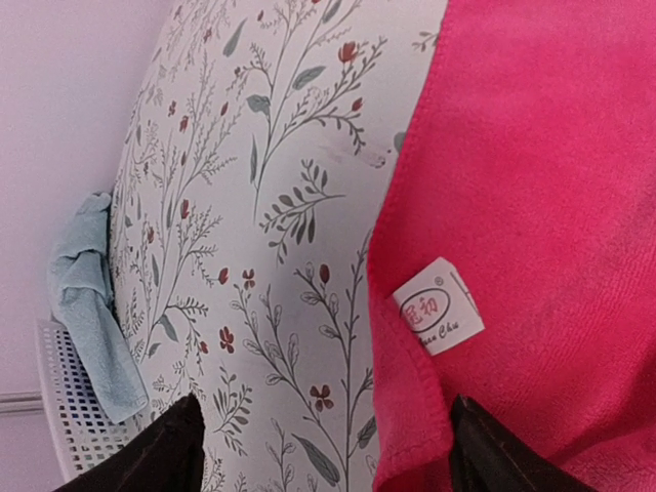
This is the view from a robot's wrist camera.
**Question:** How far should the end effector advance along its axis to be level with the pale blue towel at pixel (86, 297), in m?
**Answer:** 0.206 metres

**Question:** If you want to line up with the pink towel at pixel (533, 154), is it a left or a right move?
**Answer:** right

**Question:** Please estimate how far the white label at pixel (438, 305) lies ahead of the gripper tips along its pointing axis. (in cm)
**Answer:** 3.2 centimetres

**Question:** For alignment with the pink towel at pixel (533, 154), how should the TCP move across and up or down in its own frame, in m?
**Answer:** right 0.064 metres / up 0.071 metres

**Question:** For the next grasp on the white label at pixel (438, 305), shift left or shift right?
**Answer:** right

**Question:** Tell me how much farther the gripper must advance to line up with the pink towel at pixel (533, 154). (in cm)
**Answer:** 3.4 centimetres

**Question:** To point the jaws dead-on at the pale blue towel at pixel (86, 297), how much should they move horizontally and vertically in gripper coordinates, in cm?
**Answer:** left 27.1 centimetres / down 11.2 centimetres

